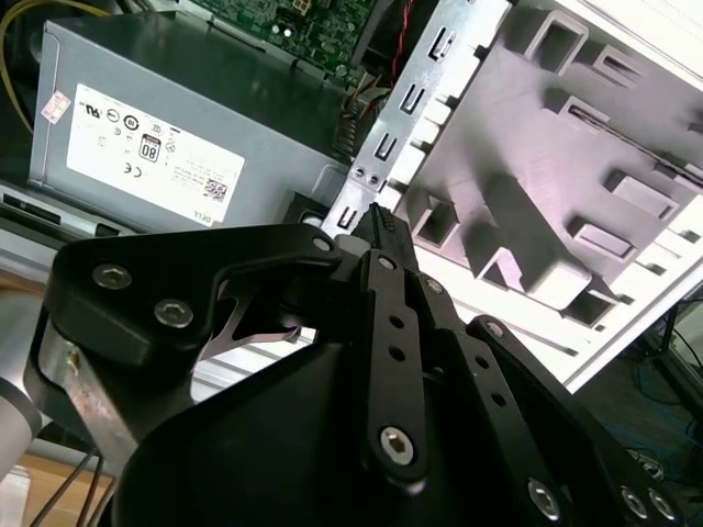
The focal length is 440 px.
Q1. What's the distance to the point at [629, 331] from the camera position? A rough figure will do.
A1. 447 mm.

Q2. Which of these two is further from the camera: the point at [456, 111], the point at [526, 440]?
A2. The point at [456, 111].

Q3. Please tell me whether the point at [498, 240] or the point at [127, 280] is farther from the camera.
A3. The point at [498, 240].

